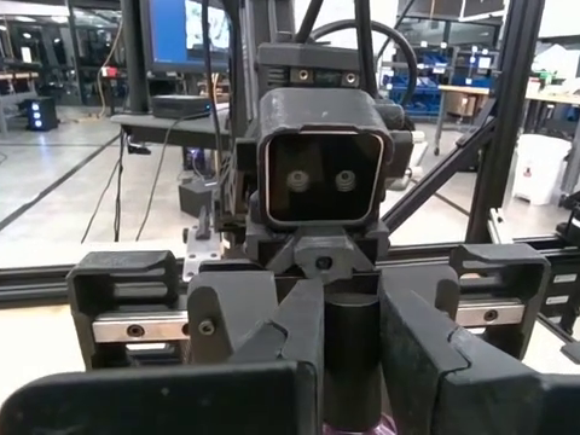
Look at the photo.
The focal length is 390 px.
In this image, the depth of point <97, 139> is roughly 5.1m.
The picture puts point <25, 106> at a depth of 5.1m.
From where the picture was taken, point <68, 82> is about 5.4m away.
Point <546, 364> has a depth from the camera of 0.4m.
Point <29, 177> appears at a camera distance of 3.8m.
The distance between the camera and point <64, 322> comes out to 0.5m.
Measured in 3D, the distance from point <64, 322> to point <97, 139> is 5.2m.
